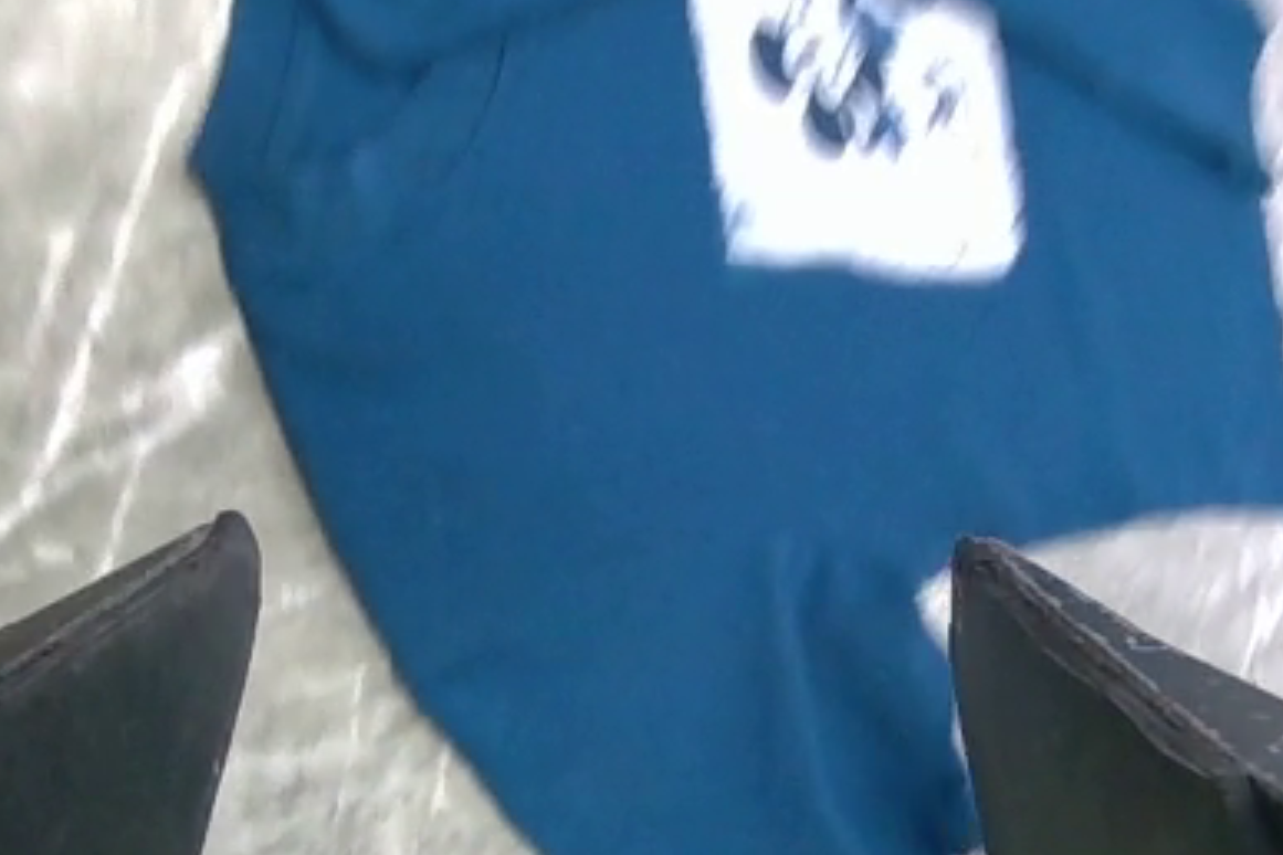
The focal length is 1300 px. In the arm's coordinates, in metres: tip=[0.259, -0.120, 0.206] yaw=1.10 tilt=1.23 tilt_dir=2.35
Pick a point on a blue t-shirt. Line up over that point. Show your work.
Blue t-shirt: at (734, 197)
Going straight down, the gripper lands at: (56, 624)
Error right in the image ~ 0.207 m
Error up in the image ~ 0.157 m
Image right, in the arm's axes = (cos(yaw), sin(yaw)) = (cos(1.10), sin(1.10)) = (0.454, 0.891)
Image up, in the arm's axes = (-sin(yaw), cos(yaw)) = (-0.891, 0.454)
Move = error right * image right + error up * image up = 0.207 * (0.454, 0.891) + 0.157 * (-0.891, 0.454) = (-0.046, 0.256) m
Goal = tip + move = (0.259, -0.120) + (-0.046, 0.256) = (0.213, 0.136) m
Distance to move = sqrt((-0.046)**2 + 0.256**2) = 0.260 m
Lined up before moving (within 0.02 m)? 0.260 >= 0.02, so no
